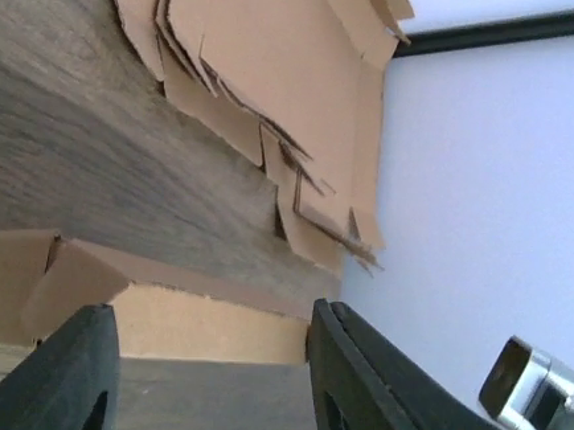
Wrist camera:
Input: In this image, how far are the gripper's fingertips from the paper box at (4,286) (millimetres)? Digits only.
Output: 79
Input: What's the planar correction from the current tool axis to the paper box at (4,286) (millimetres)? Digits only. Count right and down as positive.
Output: [-59, 26]
